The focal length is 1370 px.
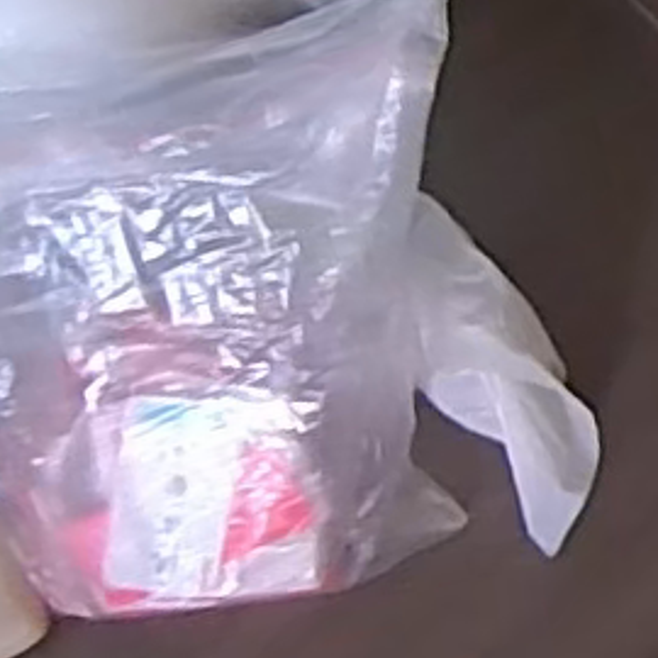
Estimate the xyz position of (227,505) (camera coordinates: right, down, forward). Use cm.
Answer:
(-3.5, 6.1, 46.9)

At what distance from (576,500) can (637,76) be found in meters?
0.202

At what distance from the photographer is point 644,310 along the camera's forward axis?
22.02 inches

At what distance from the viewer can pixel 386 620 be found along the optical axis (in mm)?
542

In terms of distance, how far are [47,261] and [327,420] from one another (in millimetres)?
101

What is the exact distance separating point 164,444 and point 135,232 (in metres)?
0.083

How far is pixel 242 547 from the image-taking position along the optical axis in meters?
0.475

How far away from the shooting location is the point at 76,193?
0.389 metres

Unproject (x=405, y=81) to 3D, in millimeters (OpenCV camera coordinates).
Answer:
(22, -69, 390)

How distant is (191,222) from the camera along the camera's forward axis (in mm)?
398

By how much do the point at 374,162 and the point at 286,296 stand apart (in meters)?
0.047

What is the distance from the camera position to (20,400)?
418 mm

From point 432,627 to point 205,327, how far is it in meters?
0.184

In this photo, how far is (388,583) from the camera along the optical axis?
1.788ft

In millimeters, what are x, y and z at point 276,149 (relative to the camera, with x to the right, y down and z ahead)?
(-14, -48, 371)

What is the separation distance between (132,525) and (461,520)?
0.450ft

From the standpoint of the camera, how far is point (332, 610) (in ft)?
1.774

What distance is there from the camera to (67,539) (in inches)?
18.63
